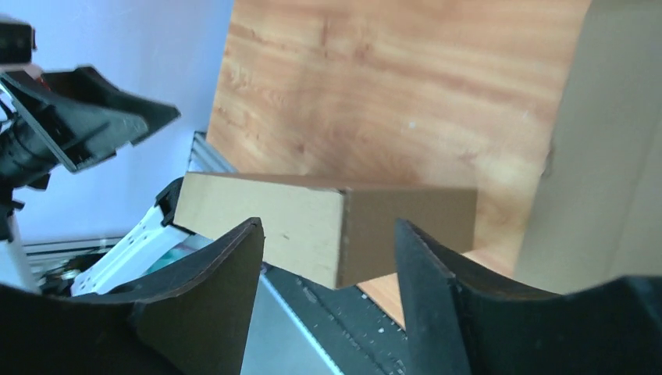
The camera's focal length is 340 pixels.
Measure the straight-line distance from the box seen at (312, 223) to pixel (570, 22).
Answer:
Approximately 262 mm.
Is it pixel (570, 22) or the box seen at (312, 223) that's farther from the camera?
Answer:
Pixel (570, 22).
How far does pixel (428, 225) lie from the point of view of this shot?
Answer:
Approximately 268 mm.
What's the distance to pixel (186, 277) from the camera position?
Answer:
Approximately 82 mm.
